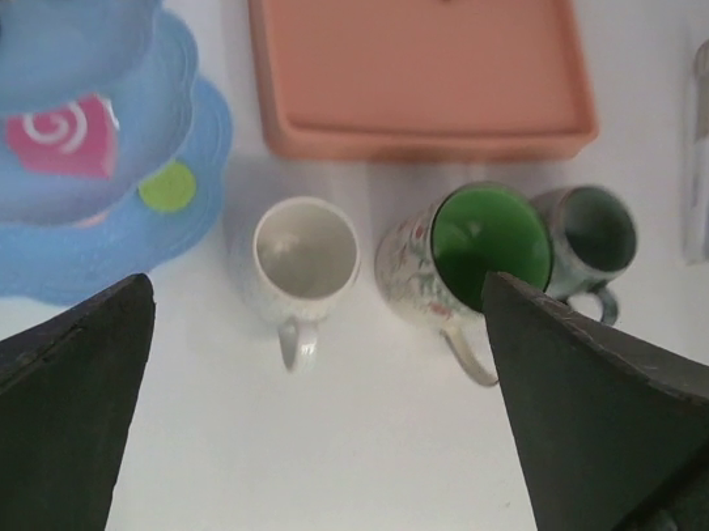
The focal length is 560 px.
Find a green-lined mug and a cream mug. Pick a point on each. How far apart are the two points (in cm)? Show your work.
Green-lined mug: at (478, 233), depth ≈ 47.8 cm
Cream mug: at (296, 253), depth ≈ 47.8 cm
Gap across the image ≈ 15.6 cm
Depth gap = 47.8 - 47.8 = 0.0 cm
Total distance = sqrt(gap across the image^2 + depth gap^2) = sqrt(15.6^2 + 0.0^2) = 15.6 cm
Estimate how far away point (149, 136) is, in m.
0.364
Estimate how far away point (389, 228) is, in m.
0.515
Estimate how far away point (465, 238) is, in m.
0.494
